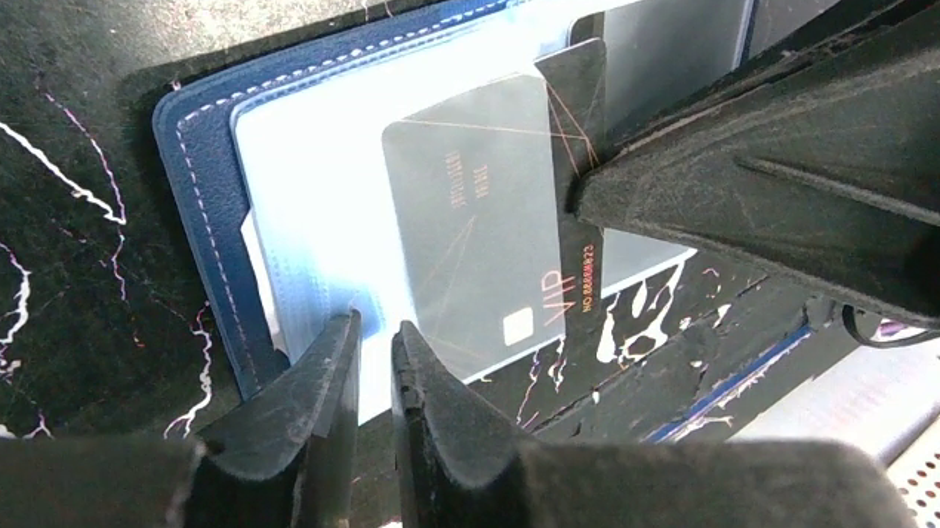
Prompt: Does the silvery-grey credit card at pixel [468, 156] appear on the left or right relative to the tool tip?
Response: Right, as far as I can tell.

